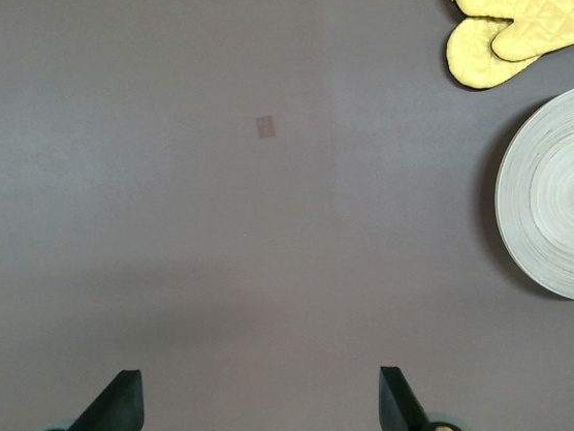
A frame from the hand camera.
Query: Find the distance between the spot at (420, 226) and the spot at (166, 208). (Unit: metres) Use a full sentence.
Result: From the spot at (420, 226) to the spot at (166, 208) it is 0.367 meters.
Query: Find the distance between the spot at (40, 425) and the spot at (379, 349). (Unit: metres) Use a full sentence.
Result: From the spot at (40, 425) to the spot at (379, 349) it is 0.526 meters.
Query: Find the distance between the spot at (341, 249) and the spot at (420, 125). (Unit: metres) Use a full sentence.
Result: From the spot at (341, 249) to the spot at (420, 125) it is 0.209 meters.
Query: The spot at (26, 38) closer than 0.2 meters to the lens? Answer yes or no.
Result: no
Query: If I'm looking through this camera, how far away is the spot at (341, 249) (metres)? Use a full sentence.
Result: In camera coordinates, the spot at (341, 249) has a depth of 0.577 meters.
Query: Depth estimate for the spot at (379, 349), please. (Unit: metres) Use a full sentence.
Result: The spot at (379, 349) sits 0.586 meters from the camera.
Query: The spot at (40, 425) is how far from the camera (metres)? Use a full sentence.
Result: The z-distance from the camera to the spot at (40, 425) is 0.598 meters.
